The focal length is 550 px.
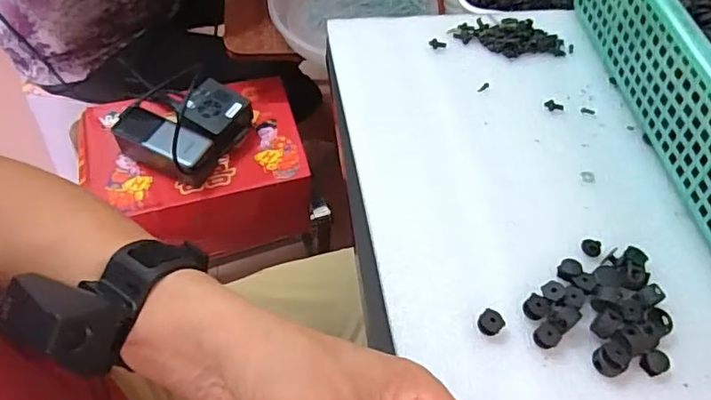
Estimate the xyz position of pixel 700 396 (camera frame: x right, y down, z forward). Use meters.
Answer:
(0.194, 0.111, 0.308)

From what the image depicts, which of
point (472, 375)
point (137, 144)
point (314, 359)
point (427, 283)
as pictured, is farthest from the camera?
point (137, 144)

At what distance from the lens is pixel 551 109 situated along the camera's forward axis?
0.43 metres

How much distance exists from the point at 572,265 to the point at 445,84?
0.18 m

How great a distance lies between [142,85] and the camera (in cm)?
84.1

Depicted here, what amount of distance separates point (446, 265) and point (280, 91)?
57.3cm

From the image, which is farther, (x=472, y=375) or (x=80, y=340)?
(x=472, y=375)

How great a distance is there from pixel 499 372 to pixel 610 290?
0.09m

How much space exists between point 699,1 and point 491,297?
0.29 meters

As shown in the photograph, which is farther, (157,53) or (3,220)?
(157,53)

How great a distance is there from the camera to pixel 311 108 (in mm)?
1024

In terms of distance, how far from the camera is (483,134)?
0.41 metres

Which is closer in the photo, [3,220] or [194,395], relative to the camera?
[194,395]

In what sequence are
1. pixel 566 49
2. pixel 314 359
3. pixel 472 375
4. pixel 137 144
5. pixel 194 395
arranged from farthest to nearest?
pixel 137 144 > pixel 566 49 > pixel 472 375 > pixel 194 395 > pixel 314 359

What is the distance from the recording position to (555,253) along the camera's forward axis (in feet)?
1.15

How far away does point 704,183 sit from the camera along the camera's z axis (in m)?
0.35

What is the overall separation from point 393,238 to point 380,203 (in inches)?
1.11

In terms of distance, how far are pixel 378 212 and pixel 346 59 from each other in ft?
0.49

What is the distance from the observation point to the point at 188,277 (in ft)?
0.91

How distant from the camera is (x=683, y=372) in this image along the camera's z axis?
31.4cm

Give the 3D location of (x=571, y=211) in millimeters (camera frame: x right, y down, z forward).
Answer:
(148, 8, 374)

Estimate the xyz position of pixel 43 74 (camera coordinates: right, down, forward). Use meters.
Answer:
(-0.527, -0.213, 0.926)

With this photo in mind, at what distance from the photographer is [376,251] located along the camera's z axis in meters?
0.35
